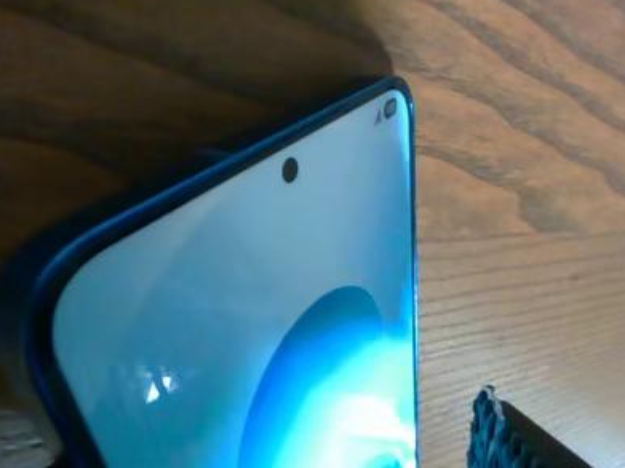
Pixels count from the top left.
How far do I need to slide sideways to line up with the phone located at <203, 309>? 1.6 centimeters to the left.
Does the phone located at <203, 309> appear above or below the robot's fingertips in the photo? Above.
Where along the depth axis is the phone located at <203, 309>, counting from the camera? Approximately 7.0 centimeters.
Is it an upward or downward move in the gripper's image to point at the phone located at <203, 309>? Up.
